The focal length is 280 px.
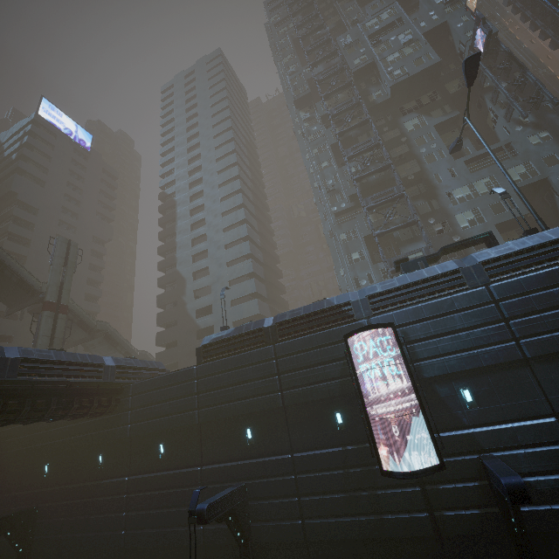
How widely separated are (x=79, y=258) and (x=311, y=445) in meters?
51.9

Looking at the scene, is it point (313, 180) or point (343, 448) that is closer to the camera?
point (343, 448)

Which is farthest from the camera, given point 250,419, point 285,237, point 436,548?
point 285,237

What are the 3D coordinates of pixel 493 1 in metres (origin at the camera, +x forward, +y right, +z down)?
(66.50, 50.81, -66.19)

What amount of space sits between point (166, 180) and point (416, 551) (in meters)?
57.9

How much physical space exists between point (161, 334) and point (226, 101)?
44.6m

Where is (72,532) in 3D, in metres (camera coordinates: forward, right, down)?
(19.00, -14.10, 17.19)

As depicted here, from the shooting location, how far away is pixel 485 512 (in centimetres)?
1135

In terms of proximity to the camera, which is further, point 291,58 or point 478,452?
point 291,58

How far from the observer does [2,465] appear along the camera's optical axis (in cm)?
2433

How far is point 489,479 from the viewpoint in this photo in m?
11.2

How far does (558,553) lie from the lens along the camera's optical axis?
409 inches

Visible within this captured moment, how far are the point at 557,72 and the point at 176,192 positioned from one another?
254 ft

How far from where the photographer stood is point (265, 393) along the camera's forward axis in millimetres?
16781

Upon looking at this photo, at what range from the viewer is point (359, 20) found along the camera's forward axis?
151 ft

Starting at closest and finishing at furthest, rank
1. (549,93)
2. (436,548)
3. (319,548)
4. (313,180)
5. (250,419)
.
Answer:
(436,548), (319,548), (250,419), (549,93), (313,180)

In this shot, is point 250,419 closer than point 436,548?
No

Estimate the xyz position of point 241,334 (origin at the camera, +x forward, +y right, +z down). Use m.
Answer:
(19.27, -2.62, 3.76)

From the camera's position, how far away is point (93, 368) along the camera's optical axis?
1945cm

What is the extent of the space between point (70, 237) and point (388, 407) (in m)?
56.3

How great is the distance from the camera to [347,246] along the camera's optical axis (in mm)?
33375

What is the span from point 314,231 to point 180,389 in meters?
61.2

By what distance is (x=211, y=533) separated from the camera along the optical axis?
1532 centimetres
